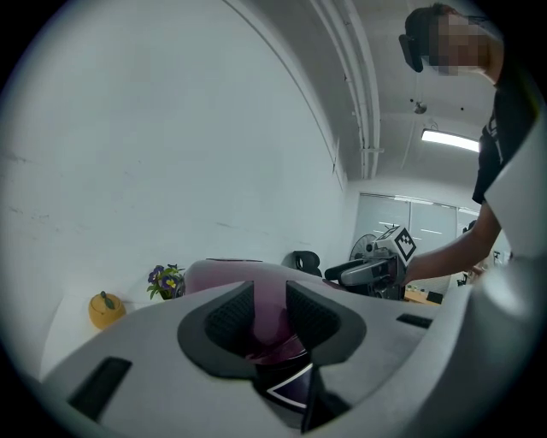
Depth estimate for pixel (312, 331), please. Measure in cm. Its depth is about 7.2 centimetres.
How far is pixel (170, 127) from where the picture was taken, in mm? Pixel (170, 127) sits about 272 millimetres away.
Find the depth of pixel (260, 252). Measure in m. Roughly 0.668 metres from the viewpoint.
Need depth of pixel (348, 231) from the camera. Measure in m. The camera is 2.430 metres from pixel (348, 231).
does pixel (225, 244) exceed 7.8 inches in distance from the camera yes
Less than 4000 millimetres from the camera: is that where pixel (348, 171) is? yes
